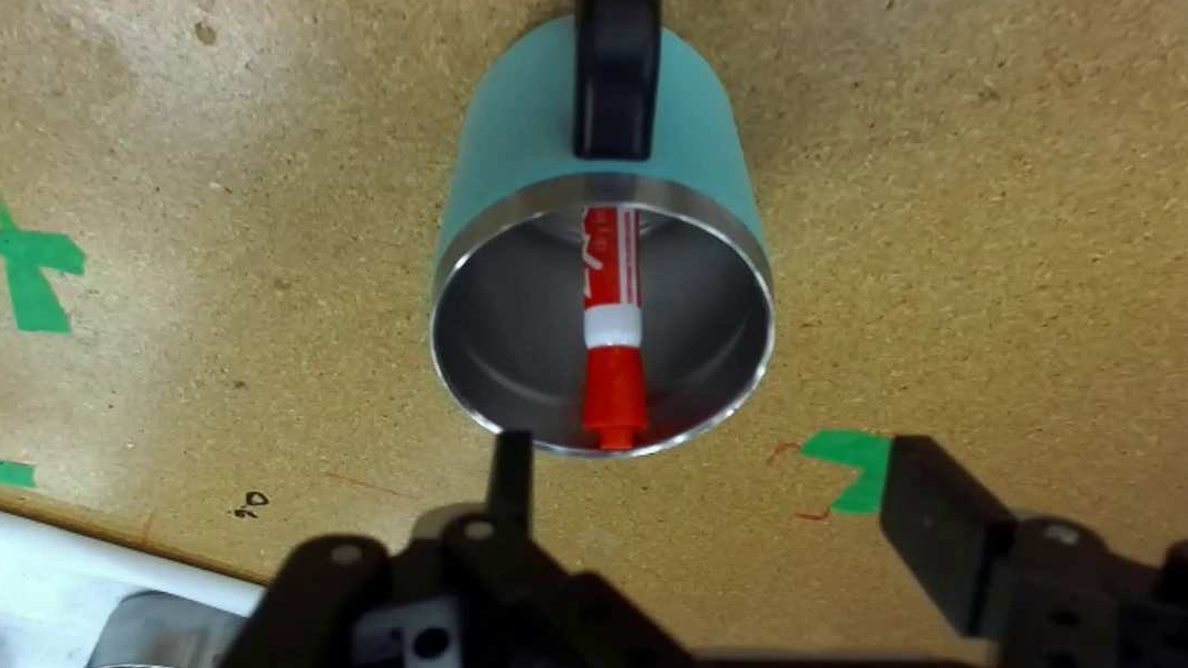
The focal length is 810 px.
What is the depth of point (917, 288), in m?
0.33
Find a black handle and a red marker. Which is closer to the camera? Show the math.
Black handle: pixel (604, 109), depth ≈ 17.2 cm
Red marker: pixel (614, 397), depth ≈ 22.1 cm
Comparison: 17.2 < 22.1
Closer: black handle
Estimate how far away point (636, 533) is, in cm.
45.9
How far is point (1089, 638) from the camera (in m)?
0.09
